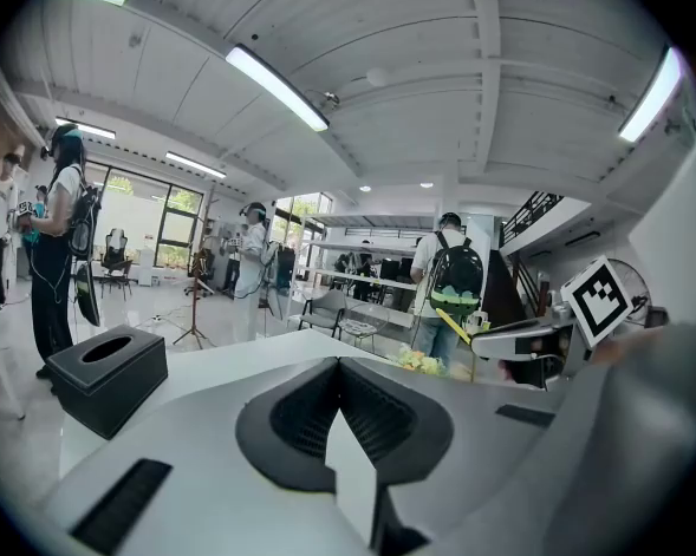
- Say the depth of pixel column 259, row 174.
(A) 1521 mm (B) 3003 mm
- (B)
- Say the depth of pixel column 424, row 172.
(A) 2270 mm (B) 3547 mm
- (A)
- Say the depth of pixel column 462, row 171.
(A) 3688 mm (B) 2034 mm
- (B)
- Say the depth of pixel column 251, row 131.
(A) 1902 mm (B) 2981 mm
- (A)
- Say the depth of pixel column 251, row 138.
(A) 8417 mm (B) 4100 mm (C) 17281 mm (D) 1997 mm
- (D)
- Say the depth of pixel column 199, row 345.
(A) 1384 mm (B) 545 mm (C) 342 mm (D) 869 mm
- (A)
